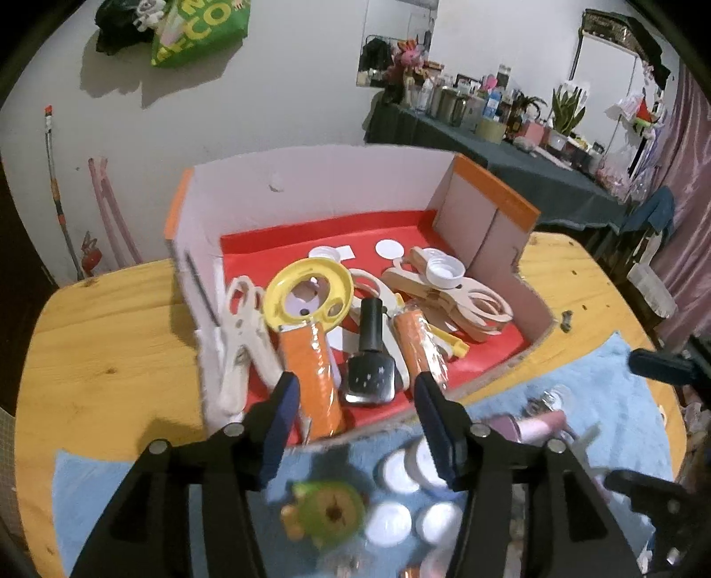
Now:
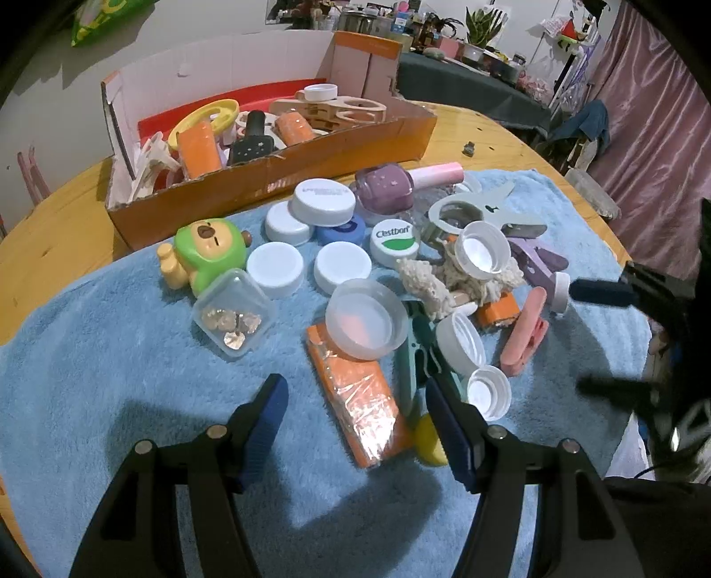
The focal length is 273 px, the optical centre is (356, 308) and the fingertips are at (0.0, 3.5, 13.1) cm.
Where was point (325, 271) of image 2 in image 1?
[429, 535]
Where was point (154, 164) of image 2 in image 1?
[248, 353]
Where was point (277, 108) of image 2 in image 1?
[392, 279]
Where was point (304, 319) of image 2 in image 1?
[403, 561]
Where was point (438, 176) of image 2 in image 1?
[542, 431]
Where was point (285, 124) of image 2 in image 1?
[406, 330]
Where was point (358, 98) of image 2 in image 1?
[484, 288]
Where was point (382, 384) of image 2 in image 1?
out of view
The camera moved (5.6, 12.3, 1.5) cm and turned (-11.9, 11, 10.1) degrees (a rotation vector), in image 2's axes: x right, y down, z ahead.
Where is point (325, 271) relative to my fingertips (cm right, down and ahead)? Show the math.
Match in image 1: (429, 535)
Lens distortion: too large to triangulate
Depth by eye ~ 14.0 cm
Right of the camera = (x - centre x) * depth / focal length = (325 - 356) * 14.0 / 273 = -1.6 cm
Down from the camera = (y - centre y) * depth / focal length = (271 - 308) * 14.0 / 273 = -1.9 cm
From the fingertips = (right, down, depth) - fingertips = (-1.6, -1.9, 14.0) - (0.0, 3.5, 13.1) = (-1.6, -5.4, 0.9) cm
Between the fingers? no
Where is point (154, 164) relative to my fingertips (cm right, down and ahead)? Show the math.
Match in image 1: (248, 353)
Lens distortion: too large to triangulate
Depth by eye ~ 14.6 cm
Right of the camera ~ -15.7 cm
Down from the camera ~ -11.2 cm
From the fingertips = (right, down, depth) - fingertips = (-15.7, -11.2, 14.6) - (0.0, 3.5, 13.1) = (-15.7, -14.7, 1.5) cm
Between the fingers? no
